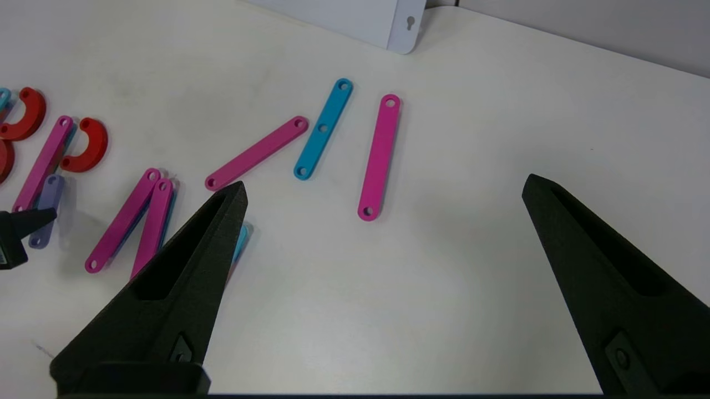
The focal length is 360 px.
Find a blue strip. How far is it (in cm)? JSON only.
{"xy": [324, 126], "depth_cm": 38.5}
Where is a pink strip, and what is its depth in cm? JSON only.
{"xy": [282, 136], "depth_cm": 38.6}
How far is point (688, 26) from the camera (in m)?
0.308
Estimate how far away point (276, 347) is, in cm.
34.5
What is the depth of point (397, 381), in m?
0.323
